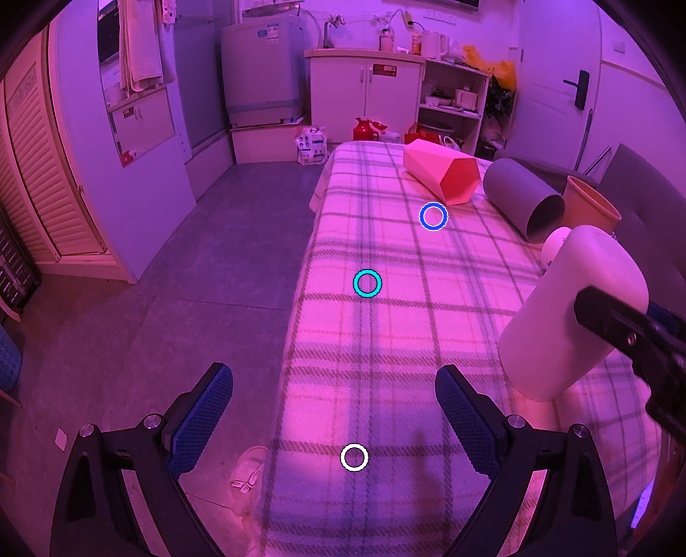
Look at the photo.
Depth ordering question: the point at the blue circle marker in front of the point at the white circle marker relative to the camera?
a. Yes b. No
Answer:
b.
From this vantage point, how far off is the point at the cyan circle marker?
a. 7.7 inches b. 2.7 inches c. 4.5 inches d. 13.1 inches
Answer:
a.
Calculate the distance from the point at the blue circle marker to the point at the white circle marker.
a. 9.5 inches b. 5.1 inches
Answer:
a.
